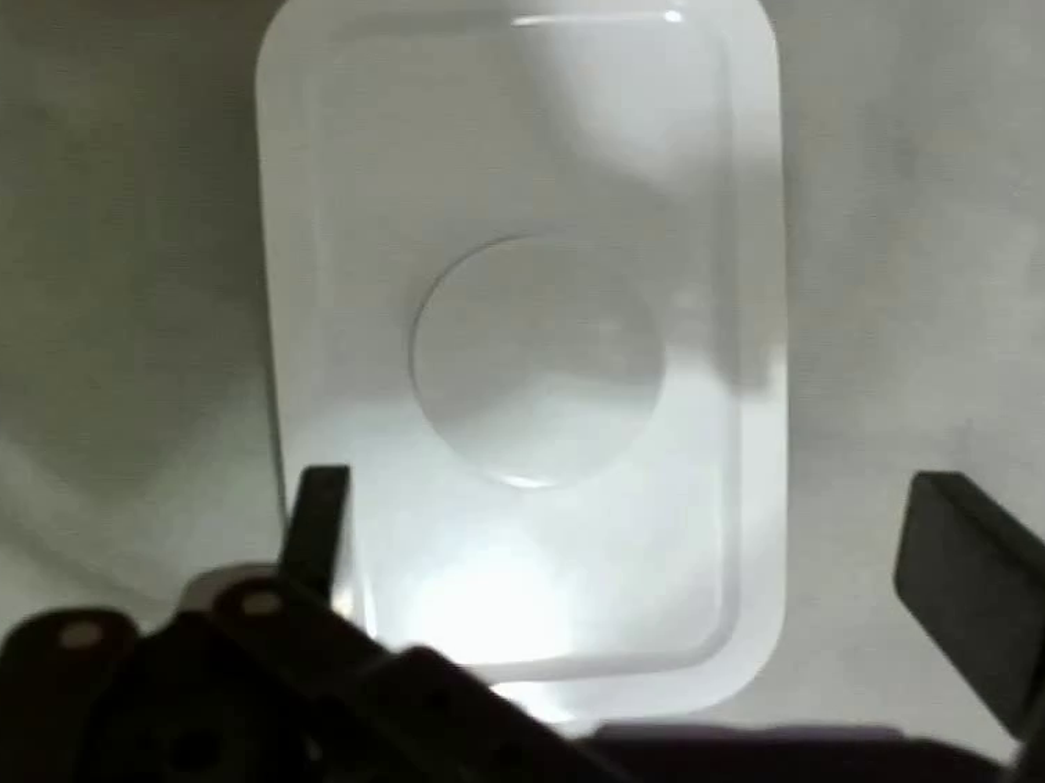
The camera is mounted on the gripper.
**Question:** Vertically in the image, from the white lid to the round button: up or down?
**Answer:** Down.

**Question:** Does the round button have a width above 0.12 m? Yes or no?
**Answer:** No.

